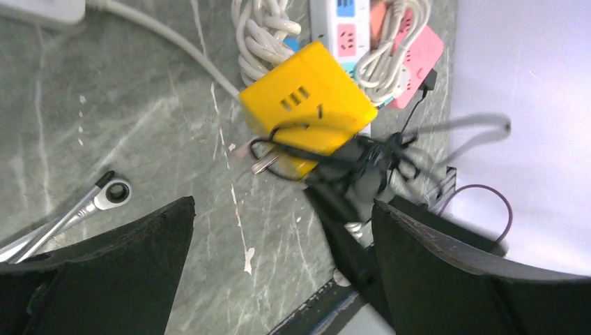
Operator: How far away from the fingertips is the white power strip at (56, 14)? [millimetres] Answer in a sentence.
Robot: That's about 180 millimeters.
